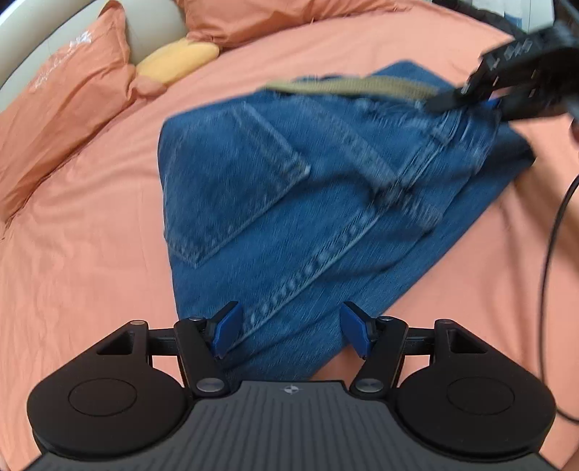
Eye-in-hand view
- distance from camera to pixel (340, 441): 4.2 cm
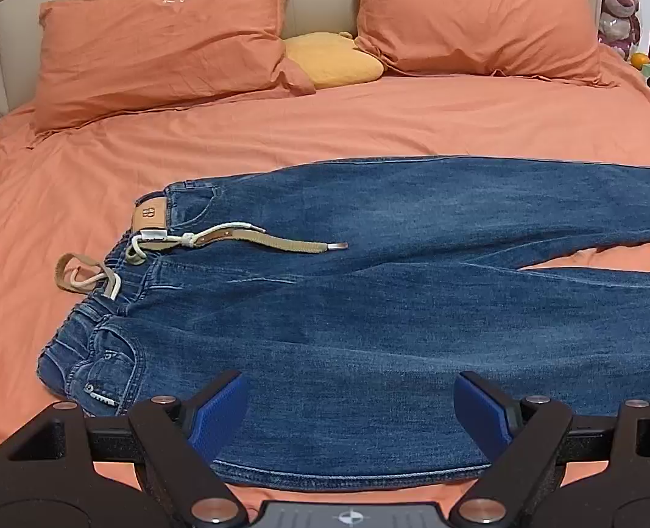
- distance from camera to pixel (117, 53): 87.1 cm
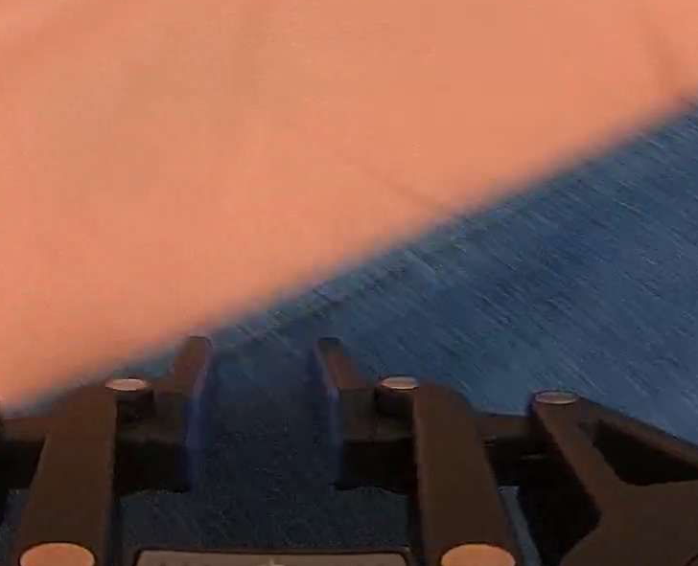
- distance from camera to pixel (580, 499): 7.8 cm
